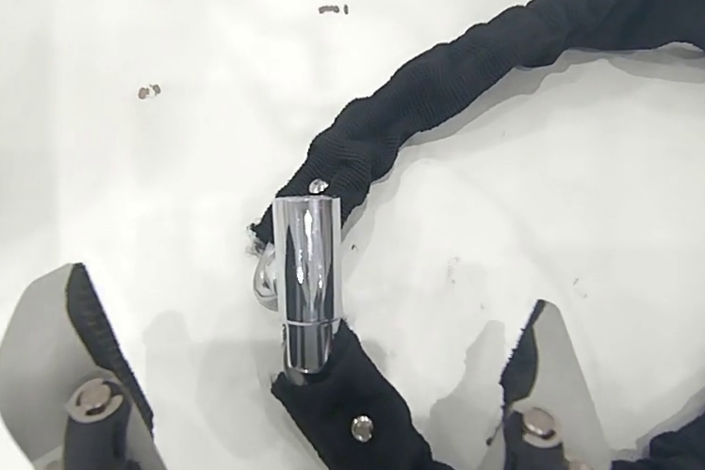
The z-distance from the camera to the chrome cylinder at pixel (x=305, y=221) is 5 in.
The actual length of the chrome cylinder at pixel (x=305, y=221) is close to 2 in.
